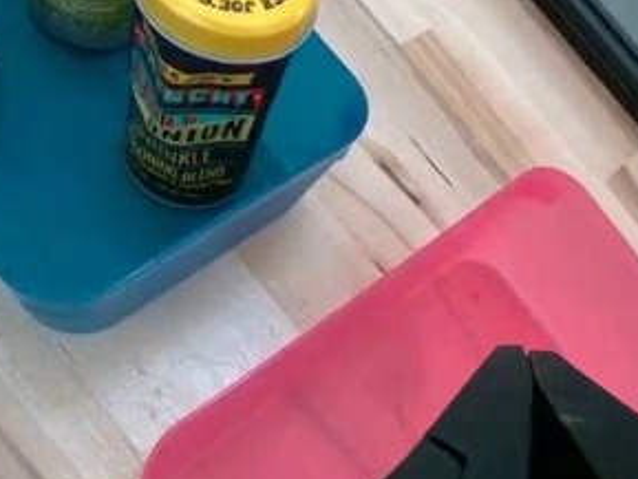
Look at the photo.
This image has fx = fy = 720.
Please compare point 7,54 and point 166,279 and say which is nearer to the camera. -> point 166,279
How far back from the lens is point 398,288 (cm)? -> 29 cm
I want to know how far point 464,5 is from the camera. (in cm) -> 38 cm
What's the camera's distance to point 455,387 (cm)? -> 29 cm
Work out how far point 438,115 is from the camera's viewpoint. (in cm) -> 34 cm
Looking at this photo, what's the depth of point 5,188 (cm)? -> 28 cm
